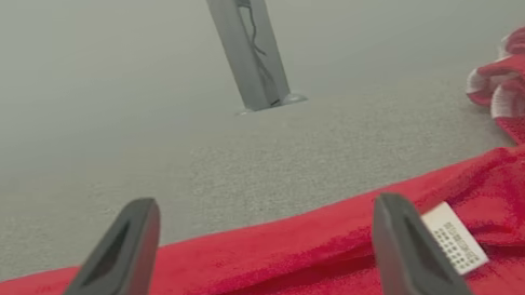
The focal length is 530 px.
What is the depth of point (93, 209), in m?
0.38
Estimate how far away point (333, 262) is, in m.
0.24
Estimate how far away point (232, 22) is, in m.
0.68
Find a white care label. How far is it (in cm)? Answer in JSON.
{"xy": [458, 236], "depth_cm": 21.6}
